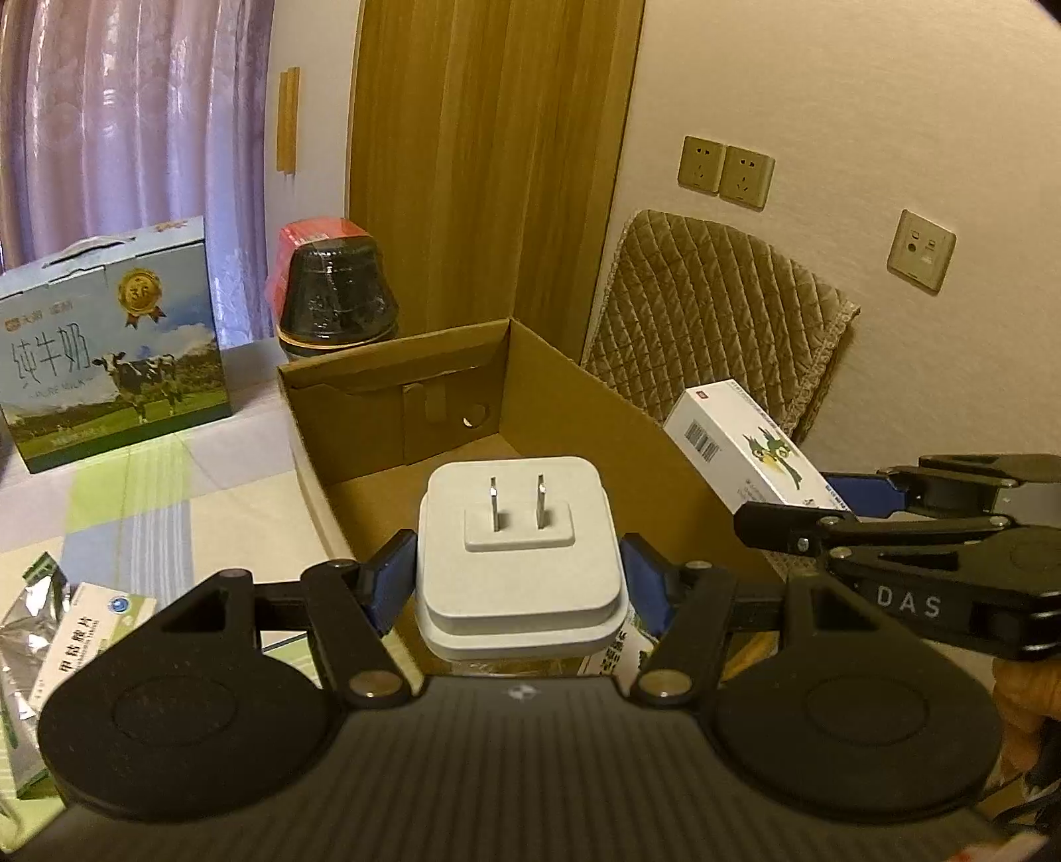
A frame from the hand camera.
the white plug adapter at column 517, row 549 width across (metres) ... 0.055
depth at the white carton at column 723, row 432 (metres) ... 0.198
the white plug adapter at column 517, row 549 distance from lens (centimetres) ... 13.2
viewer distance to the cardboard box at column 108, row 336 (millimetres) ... 347
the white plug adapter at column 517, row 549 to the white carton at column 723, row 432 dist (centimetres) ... 11.3
